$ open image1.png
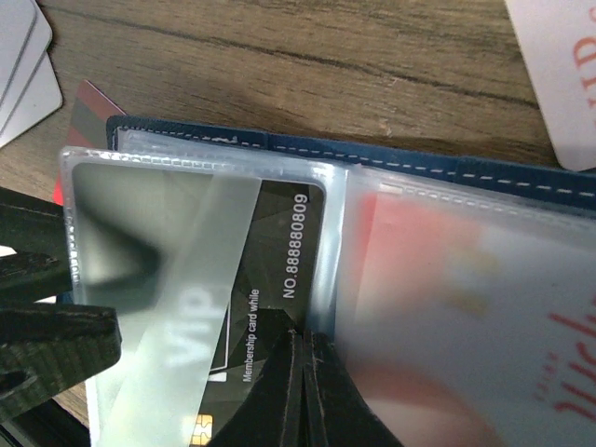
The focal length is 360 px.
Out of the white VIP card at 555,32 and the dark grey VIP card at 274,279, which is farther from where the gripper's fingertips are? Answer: The white VIP card.
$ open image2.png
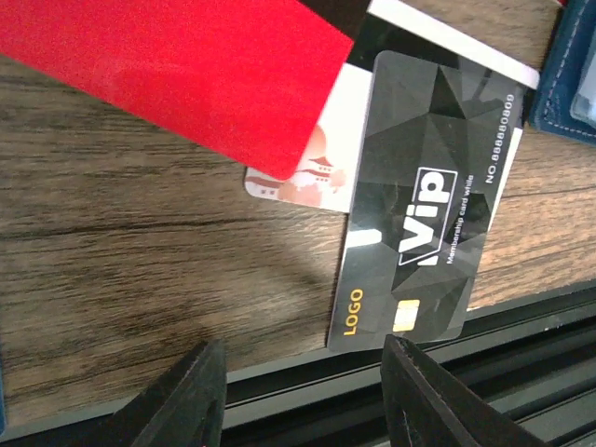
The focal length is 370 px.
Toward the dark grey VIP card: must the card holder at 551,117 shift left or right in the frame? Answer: Left.
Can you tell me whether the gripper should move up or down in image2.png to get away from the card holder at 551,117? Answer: Down.
